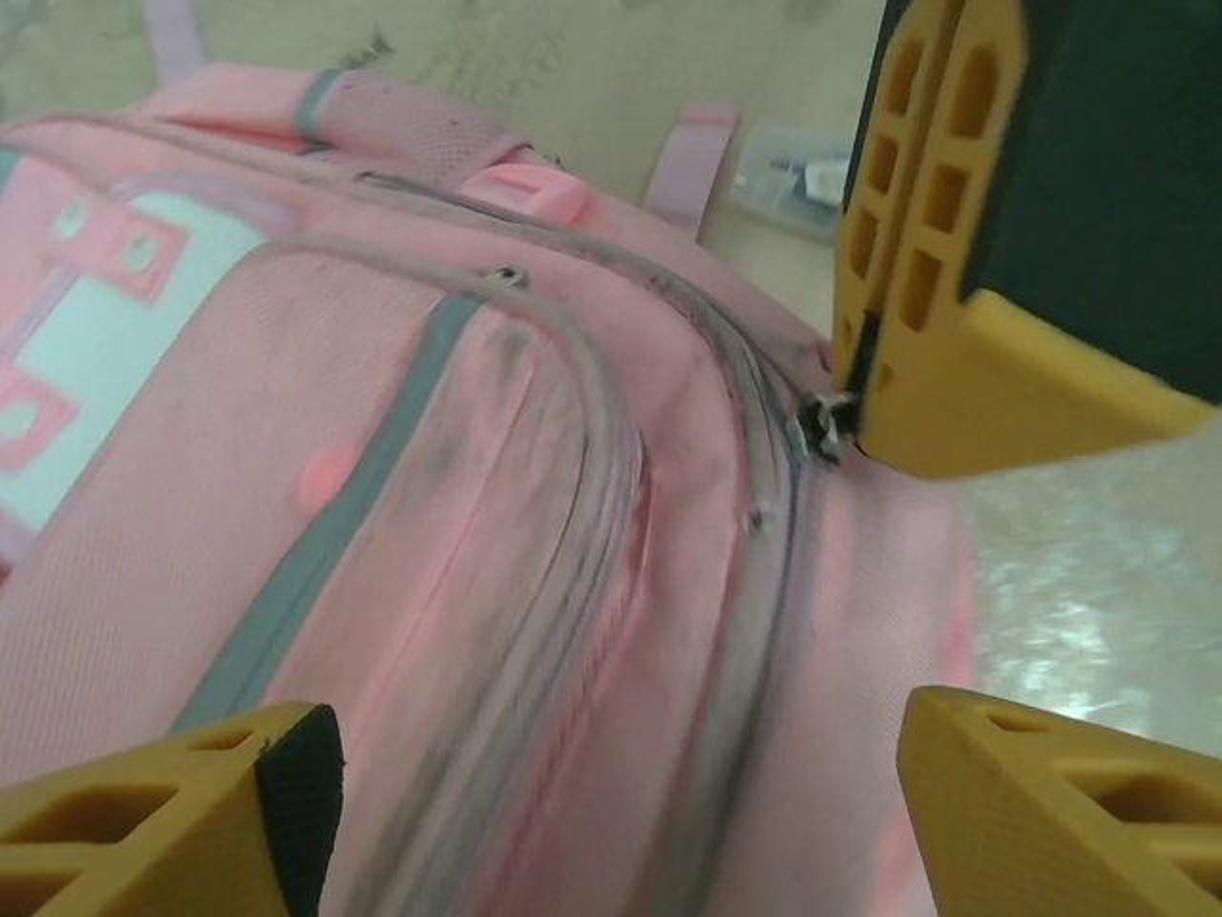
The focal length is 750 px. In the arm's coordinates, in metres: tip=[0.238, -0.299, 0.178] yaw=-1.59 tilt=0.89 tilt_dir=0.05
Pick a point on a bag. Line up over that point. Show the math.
Bag: pixel (392, 428)
Where the gripper would land: (624, 741)
Gap right in the picture ≈ -0.047 m
Gap up in the picture ≈ 0.058 m
Picture right, in the arm's axes = (cos(yaw), sin(yaw)) = (cos(-1.59), sin(-1.59)) = (-0.019, -1.000)
Picture up, in the arm's axes = (-sin(yaw), cos(yaw)) = (1.000, -0.019)
Move = gap right × picture right + gap up × picture up = -0.047 × (-0.019, -1.000) + 0.058 × (1.000, -0.019) = (0.059, 0.046) m
Goal = tip + move = (0.238, -0.299) + (0.059, 0.046) = (0.297, -0.253) m
Length of the move = √(0.059² + 0.046²) = 0.075 m
Lined up before the move (within 0.02 m)? 0.075 ≥ 0.02, so no
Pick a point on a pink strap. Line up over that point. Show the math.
Pink strap: pixel (684, 172)
Where the gripper would land: (624, 741)
Gap right in the picture ≈ 0.019 m
Gap up in the picture ≈ 0.243 m
Picture right, in the arm's axes = (cos(yaw), sin(yaw)) = (cos(-1.59), sin(-1.59)) = (-0.019, -1.000)
Picture up, in the arm's axes = (-sin(yaw), cos(yaw)) = (1.000, -0.019)
Move = gap right × picture right + gap up × picture up = 0.019 × (-0.019, -1.000) + 0.243 × (1.000, -0.019) = (0.243, -0.024) m
Goal = tip + move = (0.238, -0.299) + (0.243, -0.024) = (0.481, -0.323) m
Length of the move = √(0.243² + (-0.024)²) = 0.244 m
Lined up before the move (within 0.02 m)? 0.244 ≥ 0.02, so no
